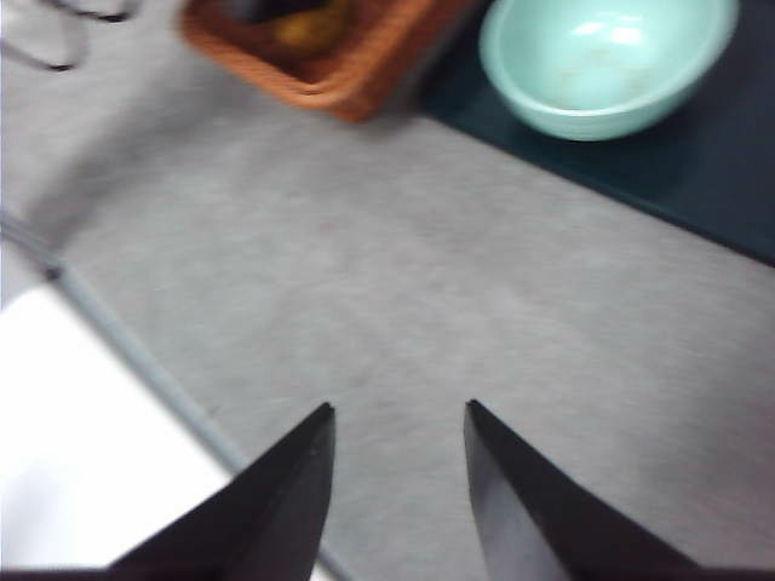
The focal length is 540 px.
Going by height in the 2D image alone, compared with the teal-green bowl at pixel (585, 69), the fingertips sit lower.
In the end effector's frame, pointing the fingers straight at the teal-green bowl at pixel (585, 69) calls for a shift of 12 centimetres to the right and 8 centimetres up.
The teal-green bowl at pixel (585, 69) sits 31 centimetres from the gripper's fingertips.
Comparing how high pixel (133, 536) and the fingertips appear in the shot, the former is lower.
